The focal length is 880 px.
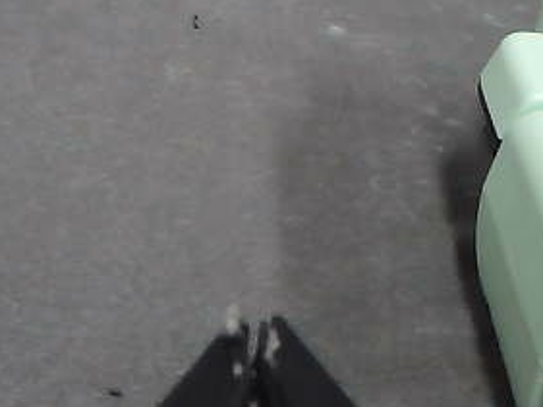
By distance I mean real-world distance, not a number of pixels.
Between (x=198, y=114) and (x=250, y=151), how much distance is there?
3.3cm

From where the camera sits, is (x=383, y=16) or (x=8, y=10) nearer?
(x=8, y=10)

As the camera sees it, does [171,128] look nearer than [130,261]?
No

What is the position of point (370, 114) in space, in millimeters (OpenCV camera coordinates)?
(45, -41, 399)

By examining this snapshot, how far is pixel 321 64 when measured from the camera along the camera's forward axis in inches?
16.93

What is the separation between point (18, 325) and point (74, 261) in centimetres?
3.3

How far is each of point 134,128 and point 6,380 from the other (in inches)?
5.42

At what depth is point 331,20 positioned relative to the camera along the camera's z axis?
1.548 ft

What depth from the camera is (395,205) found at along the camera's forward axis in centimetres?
34.6

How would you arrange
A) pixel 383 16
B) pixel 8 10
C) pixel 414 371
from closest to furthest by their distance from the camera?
pixel 414 371 → pixel 8 10 → pixel 383 16

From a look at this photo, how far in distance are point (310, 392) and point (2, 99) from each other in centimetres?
30.0

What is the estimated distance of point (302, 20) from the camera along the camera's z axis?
46.7cm

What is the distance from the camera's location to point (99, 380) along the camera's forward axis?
25.9 centimetres

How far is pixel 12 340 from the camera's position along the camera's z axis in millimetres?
266

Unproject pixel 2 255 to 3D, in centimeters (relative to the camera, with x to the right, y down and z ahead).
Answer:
(-9.0, 1.7, 29.4)

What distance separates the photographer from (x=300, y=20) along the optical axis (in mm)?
466

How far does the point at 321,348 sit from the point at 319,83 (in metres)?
0.168

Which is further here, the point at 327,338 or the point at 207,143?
the point at 207,143

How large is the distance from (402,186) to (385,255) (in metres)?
0.046

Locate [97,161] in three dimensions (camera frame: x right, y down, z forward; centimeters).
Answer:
(-6.8, -1.7, 34.2)

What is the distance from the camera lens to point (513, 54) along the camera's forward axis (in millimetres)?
297

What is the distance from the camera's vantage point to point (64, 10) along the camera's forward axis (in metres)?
0.436

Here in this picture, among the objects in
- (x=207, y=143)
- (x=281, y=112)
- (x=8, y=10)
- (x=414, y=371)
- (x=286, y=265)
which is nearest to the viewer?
(x=414, y=371)
